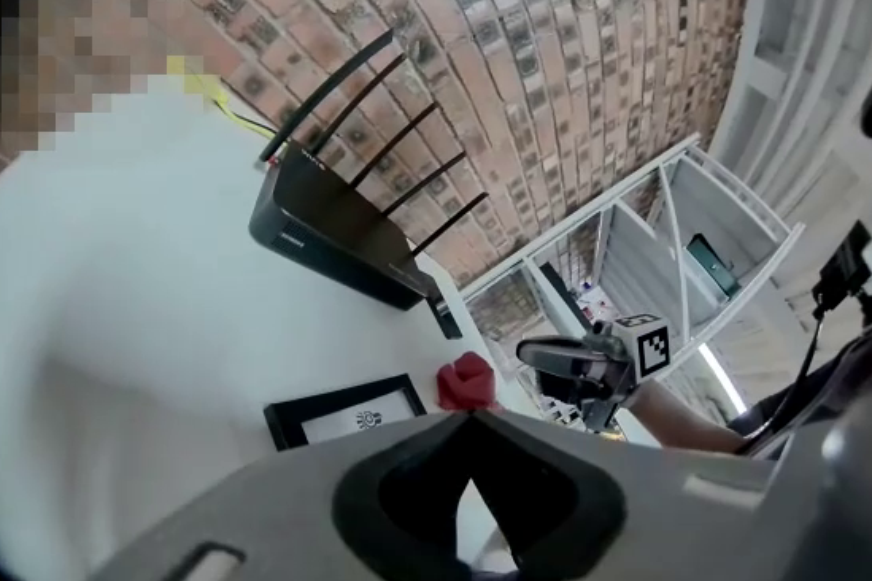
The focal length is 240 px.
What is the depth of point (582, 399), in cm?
27.5
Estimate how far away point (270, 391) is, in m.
0.12
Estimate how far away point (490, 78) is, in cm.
38.1
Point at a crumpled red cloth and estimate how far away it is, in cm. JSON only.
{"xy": [467, 383], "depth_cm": 32.0}
